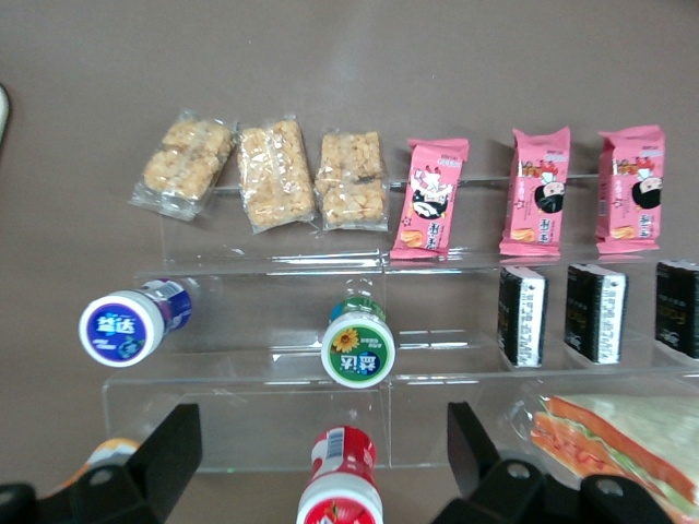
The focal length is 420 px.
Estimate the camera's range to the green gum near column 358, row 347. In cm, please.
31.1 centimetres
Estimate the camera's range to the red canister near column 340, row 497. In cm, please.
25.6 centimetres
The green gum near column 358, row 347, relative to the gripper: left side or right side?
right
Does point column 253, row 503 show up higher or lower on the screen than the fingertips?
lower
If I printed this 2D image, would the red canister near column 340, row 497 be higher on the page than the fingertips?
no
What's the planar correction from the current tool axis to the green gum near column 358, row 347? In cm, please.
right 1.2 centimetres and down 2.9 centimetres
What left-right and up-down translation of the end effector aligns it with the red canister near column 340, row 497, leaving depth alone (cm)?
right 0.1 centimetres and down 10.3 centimetres
